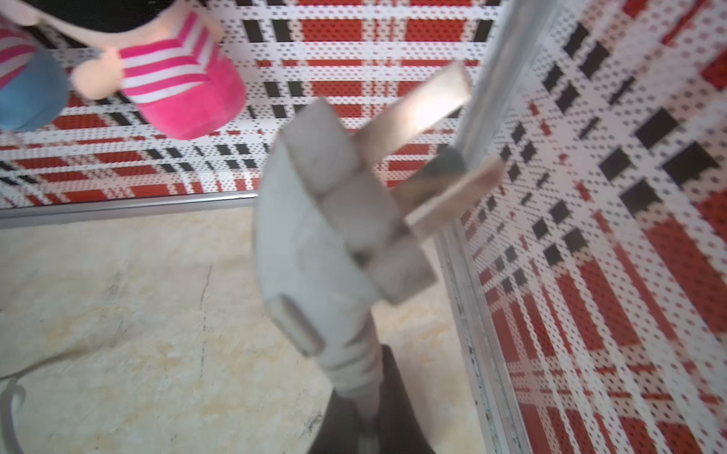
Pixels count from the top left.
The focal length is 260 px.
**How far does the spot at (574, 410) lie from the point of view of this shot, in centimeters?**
It's 27 cm away.

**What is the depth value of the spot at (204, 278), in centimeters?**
About 40 cm from the camera.

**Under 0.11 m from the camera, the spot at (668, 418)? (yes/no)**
No

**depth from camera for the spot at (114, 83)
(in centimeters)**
Approximately 20 cm.

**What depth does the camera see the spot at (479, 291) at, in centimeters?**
Roughly 43 cm from the viewpoint.

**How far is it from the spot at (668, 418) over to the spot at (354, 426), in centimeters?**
They're about 27 cm apart.

